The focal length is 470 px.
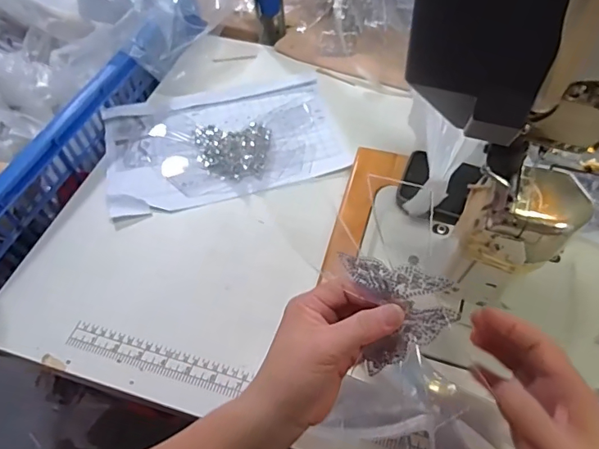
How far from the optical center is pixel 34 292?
503 mm

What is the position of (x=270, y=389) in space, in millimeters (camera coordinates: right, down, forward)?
(-19, 108, 310)

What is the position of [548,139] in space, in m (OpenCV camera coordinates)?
(0.132, -0.045, 0.243)

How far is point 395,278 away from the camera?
12.39 inches

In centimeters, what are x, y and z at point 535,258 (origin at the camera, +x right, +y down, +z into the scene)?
(18.1, 2.6, 35.4)

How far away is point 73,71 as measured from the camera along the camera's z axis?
634 mm

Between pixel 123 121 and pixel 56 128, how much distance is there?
0.289 ft

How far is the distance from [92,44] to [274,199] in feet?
1.062

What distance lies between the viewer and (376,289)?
12.78 inches

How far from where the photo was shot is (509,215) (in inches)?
12.52

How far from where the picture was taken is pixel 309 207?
54.4 centimetres

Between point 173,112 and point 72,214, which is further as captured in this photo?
point 173,112

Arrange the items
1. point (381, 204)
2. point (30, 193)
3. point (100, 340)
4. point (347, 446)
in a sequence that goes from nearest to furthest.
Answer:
point (347, 446), point (100, 340), point (381, 204), point (30, 193)

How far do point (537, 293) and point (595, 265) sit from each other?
0.228 feet

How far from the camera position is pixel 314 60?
70.4 cm

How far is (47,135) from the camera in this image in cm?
56.2

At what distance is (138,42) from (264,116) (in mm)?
193

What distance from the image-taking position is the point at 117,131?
63.2 centimetres

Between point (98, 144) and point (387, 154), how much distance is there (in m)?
0.385

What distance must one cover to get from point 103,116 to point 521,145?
0.531 metres

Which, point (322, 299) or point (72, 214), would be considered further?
point (72, 214)

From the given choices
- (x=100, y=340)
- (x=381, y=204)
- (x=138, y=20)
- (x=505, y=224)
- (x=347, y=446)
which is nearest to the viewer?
(x=505, y=224)

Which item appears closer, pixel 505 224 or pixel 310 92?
pixel 505 224
